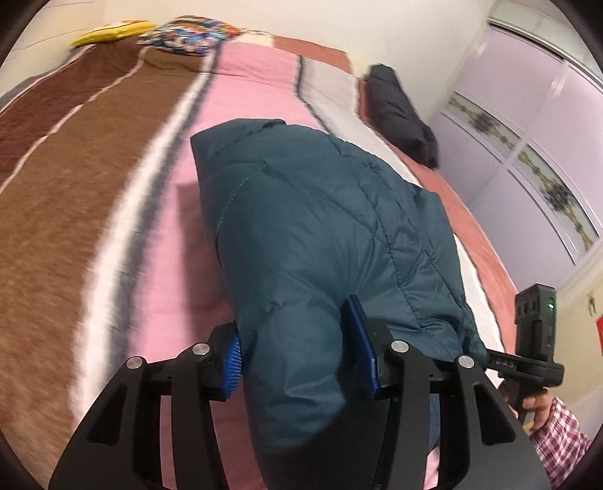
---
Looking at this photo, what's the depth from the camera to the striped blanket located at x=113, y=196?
About 21.7 centimetres.
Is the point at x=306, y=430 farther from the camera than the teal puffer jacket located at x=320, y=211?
No.
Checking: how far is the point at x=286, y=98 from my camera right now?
About 70.1 centimetres.
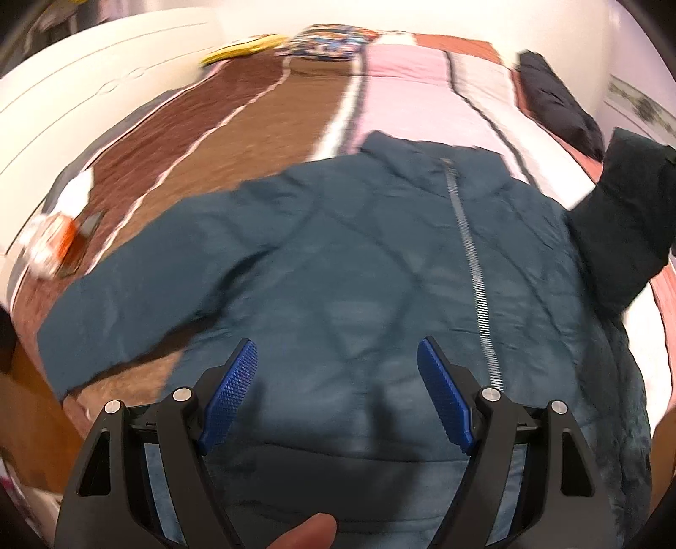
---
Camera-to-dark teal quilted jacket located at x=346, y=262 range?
About 23.6 centimetres.
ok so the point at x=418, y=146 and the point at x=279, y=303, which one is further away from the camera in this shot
The point at x=418, y=146.
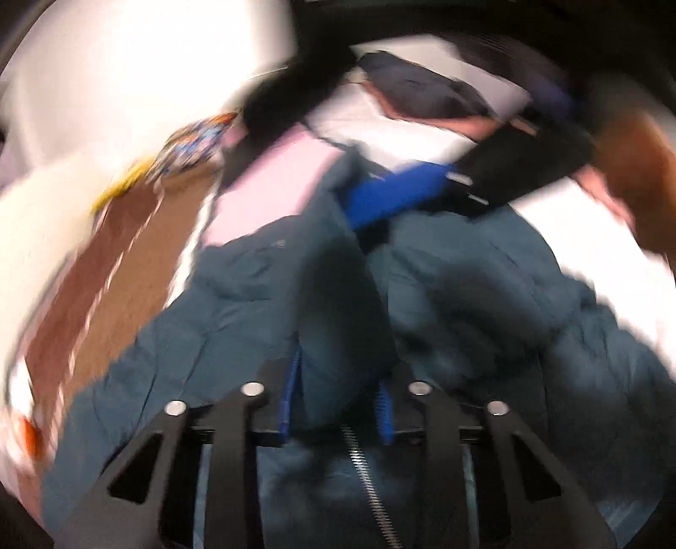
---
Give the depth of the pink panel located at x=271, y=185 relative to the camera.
About 58.7 centimetres.
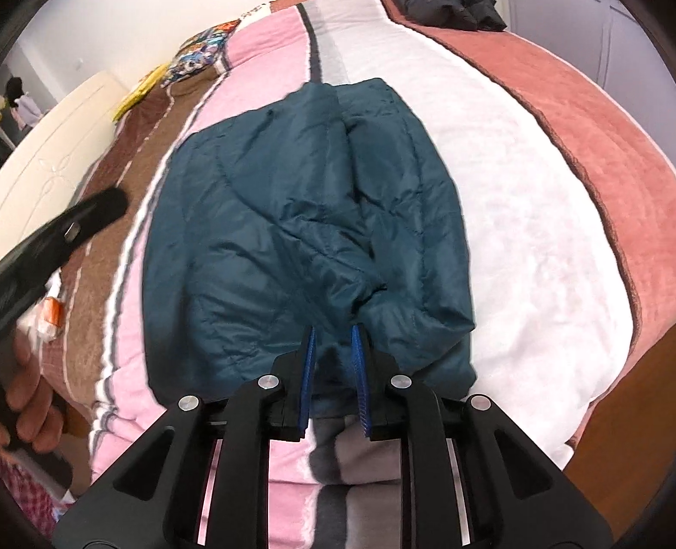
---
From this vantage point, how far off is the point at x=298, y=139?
About 14.5 centimetres.
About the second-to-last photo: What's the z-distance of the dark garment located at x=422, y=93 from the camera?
About 75.6 centimetres.
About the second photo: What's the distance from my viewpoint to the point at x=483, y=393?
About 6.8 centimetres.
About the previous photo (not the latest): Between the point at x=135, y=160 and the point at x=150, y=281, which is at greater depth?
The point at x=135, y=160.
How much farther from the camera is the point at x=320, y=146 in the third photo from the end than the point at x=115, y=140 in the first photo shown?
13.8 centimetres.
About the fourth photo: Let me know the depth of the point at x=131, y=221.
About 40.6 centimetres.
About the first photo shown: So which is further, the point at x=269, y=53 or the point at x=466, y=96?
The point at x=466, y=96.
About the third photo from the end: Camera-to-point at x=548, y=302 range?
About 20.9 centimetres.
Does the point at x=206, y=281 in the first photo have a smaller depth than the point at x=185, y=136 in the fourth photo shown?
Yes.
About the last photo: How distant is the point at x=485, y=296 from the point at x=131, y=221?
About 59.6 centimetres.
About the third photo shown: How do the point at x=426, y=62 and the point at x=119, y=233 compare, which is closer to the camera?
The point at x=119, y=233.
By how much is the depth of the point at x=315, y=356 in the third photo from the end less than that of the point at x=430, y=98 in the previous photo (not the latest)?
53.5 centimetres.
